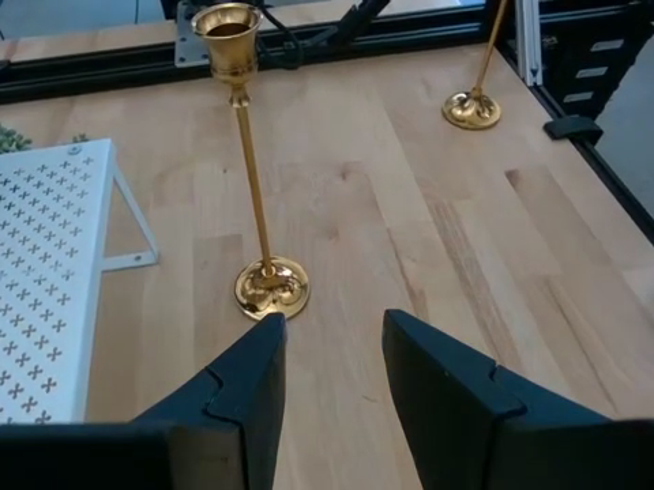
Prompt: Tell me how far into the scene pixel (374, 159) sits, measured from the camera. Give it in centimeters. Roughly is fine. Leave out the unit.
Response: 49

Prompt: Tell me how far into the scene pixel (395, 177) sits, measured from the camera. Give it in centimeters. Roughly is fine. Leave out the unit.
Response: 47

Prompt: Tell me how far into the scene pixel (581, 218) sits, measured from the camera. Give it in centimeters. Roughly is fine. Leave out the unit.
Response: 44

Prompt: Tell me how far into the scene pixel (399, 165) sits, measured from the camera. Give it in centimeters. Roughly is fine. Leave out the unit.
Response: 48

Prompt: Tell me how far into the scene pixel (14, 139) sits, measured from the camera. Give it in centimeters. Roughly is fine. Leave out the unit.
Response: 43

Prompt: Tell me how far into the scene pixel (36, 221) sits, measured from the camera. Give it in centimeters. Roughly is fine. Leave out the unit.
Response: 26

